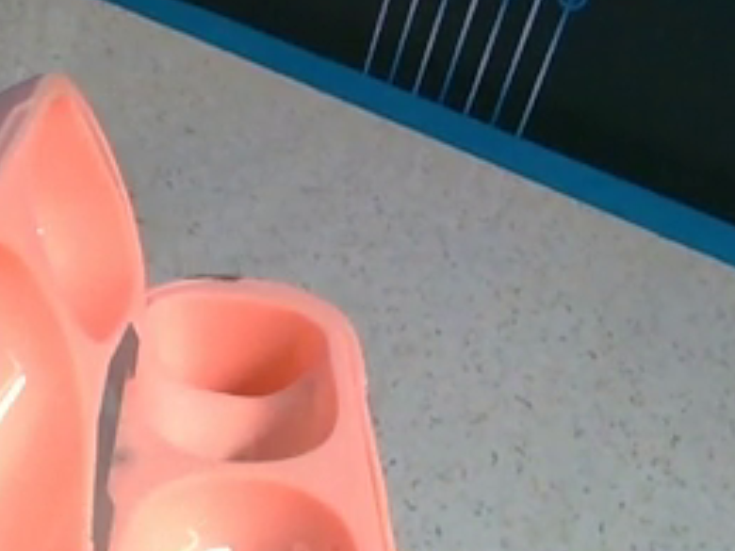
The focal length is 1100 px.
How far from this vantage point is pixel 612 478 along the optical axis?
0.454 metres

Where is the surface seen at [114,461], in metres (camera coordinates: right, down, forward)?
(-0.018, 0.013, 0.076)

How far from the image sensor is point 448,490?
42.3 cm

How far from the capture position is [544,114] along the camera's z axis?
0.710 metres

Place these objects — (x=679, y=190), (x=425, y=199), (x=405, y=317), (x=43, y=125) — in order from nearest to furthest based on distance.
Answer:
(x=43, y=125) < (x=405, y=317) < (x=425, y=199) < (x=679, y=190)

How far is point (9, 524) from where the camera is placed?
0.062 metres

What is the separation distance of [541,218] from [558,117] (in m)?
0.114

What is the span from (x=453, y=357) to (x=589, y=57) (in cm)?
27.3

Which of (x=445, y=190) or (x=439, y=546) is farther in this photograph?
(x=445, y=190)

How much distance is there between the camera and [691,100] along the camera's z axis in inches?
26.50

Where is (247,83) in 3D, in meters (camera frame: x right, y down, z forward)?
(-0.074, -0.117, 0.666)

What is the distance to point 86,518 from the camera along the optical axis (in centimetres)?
6.8

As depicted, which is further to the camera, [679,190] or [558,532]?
[679,190]

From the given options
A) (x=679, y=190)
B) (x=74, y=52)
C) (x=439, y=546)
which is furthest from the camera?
(x=679, y=190)

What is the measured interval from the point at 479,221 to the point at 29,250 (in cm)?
53.0

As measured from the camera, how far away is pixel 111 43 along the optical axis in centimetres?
66.4

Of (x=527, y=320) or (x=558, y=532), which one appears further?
(x=527, y=320)

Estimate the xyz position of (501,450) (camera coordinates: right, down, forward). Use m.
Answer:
(0.051, 0.069, 0.450)

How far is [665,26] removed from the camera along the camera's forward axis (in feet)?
2.168

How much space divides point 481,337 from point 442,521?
0.122 m

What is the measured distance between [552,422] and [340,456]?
40.2 cm

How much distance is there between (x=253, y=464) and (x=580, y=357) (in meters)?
0.452

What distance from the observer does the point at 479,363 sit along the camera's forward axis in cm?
49.4
